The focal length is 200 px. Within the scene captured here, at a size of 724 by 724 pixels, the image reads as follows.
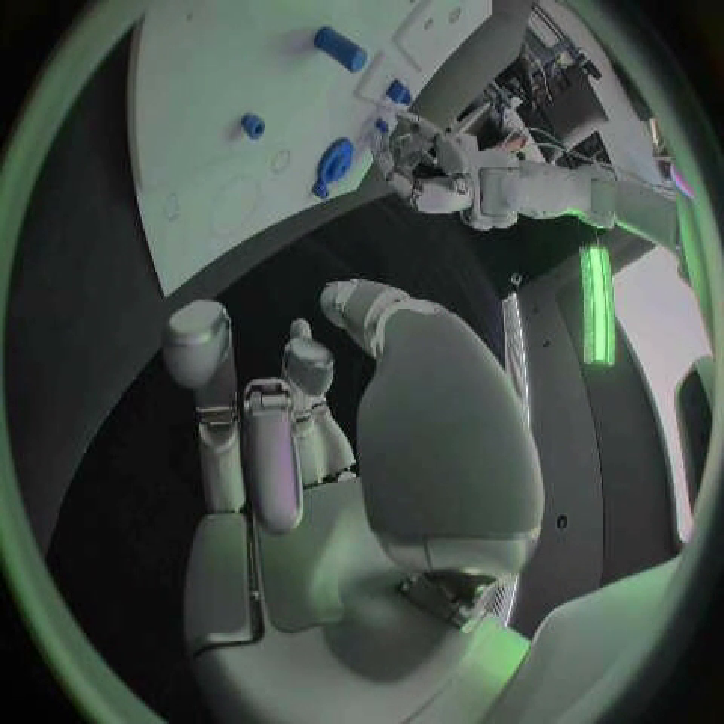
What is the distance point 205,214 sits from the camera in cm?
13.6

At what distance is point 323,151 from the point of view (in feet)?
0.67

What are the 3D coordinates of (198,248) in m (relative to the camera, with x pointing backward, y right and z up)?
(-0.154, -0.158, 0.090)

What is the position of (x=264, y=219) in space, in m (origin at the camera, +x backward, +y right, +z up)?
(-0.221, -0.118, 0.144)

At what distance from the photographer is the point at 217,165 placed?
0.11 meters

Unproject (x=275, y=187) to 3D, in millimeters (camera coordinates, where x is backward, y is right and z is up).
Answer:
(-192, -95, 160)

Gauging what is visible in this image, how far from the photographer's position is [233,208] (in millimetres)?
161

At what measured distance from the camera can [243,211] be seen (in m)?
0.18

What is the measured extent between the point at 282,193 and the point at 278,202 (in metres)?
0.01

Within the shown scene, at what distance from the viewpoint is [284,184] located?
0.20 meters

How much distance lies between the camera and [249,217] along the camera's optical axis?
0.19m

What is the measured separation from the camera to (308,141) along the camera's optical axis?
0.554ft

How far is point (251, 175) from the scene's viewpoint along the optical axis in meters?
0.15
